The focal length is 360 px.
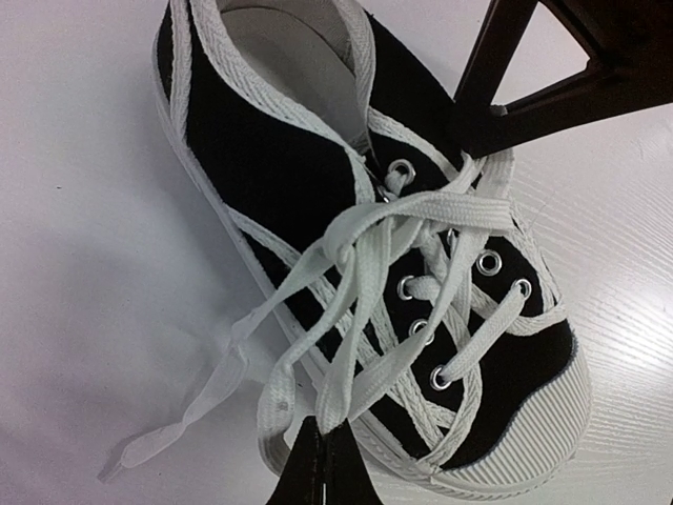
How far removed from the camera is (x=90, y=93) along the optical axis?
0.479 feet

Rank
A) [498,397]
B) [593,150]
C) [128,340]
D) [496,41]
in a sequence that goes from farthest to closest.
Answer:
[593,150] > [128,340] > [498,397] > [496,41]

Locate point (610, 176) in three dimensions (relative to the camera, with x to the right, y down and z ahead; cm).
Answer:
(19.1, -4.7, 18.6)

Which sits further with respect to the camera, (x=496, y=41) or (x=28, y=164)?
(x=28, y=164)

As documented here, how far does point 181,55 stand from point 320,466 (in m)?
0.109

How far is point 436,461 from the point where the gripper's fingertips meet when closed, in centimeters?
4.2

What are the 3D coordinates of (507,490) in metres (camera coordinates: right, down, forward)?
(0.072, 0.097, 0.107)

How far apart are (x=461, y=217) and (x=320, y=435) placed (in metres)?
0.066

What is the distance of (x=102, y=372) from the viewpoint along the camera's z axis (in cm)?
12.4

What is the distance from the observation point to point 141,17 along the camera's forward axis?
0.159 meters

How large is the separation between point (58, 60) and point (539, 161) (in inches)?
11.17

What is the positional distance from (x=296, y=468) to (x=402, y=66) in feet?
0.354

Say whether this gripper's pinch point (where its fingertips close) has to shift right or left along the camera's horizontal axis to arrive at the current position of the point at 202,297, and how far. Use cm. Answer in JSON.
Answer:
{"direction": "left", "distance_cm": 4.9}

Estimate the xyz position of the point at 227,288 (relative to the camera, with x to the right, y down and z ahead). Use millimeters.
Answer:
(-39, 17, 139)

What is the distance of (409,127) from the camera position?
9.7 centimetres

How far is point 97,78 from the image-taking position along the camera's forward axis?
0.486 ft

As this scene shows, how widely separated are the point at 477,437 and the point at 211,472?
105 mm

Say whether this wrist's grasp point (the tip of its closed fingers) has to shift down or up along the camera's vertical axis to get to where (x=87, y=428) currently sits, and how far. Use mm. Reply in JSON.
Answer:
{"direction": "down", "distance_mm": 26}

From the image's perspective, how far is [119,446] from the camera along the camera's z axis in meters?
0.119

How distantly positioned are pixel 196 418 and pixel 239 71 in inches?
4.98

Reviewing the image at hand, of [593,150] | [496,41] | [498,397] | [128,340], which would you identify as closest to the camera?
[496,41]

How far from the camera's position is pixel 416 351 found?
0.088 metres

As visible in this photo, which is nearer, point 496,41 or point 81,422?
point 496,41

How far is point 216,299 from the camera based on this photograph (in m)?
0.138

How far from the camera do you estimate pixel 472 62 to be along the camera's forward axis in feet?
0.293

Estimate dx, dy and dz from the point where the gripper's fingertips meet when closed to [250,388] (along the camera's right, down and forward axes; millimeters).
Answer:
(-30, 4, 40)

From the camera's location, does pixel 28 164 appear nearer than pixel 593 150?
Yes
